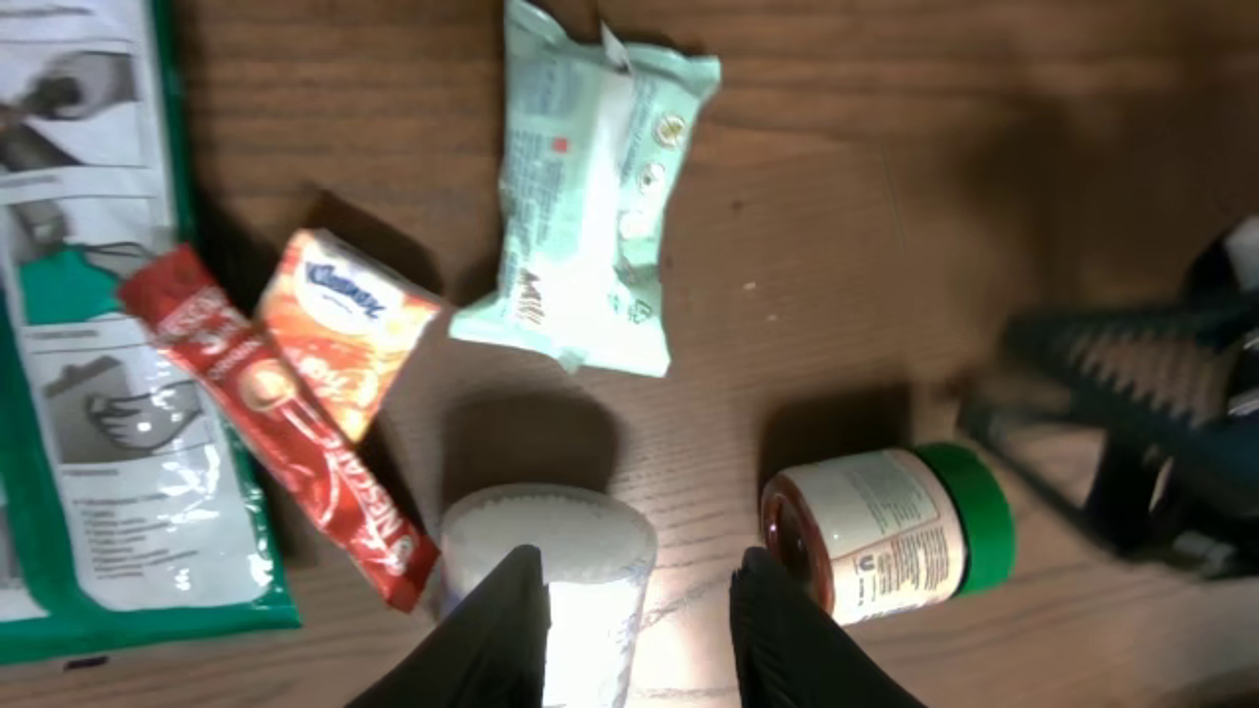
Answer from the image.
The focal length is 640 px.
estimated width of the red coffee stick at (211, 341) (millimetres) ... 26
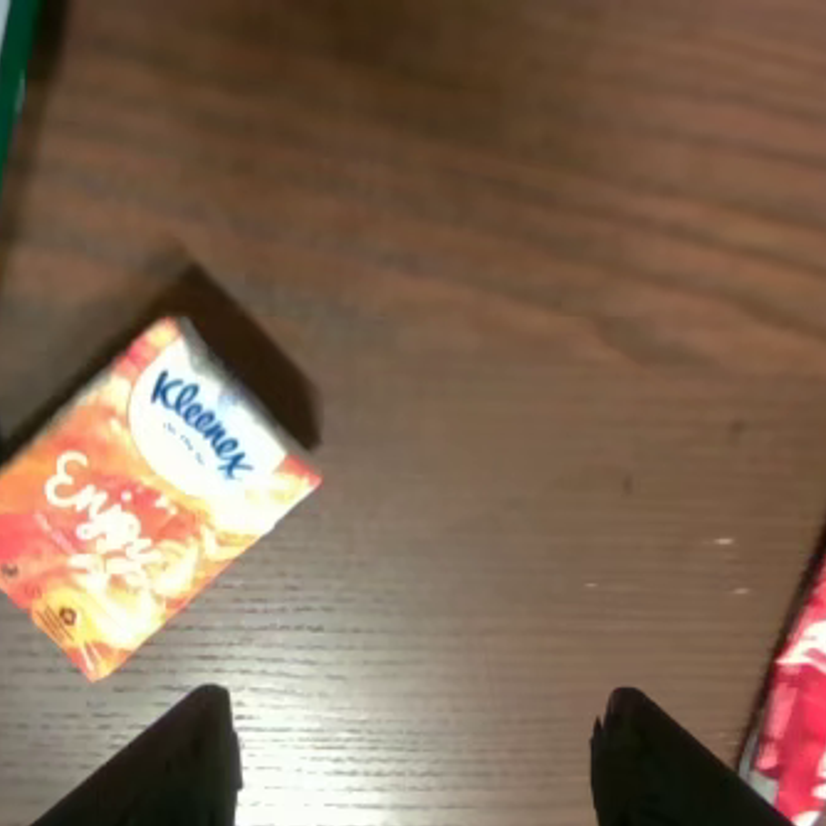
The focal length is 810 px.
estimated width of the packet at (164, 473) (millimetres) ... 50
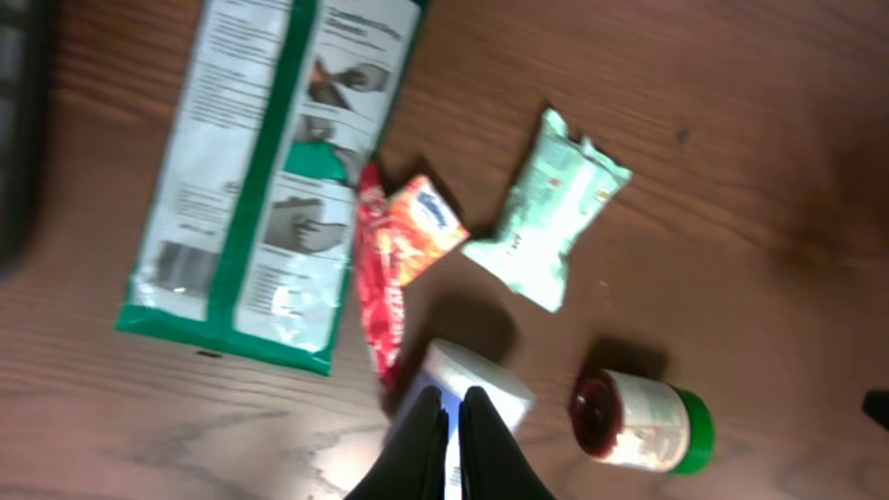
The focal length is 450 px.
estimated width of the red packet at (381, 297) (millimetres) ... 26
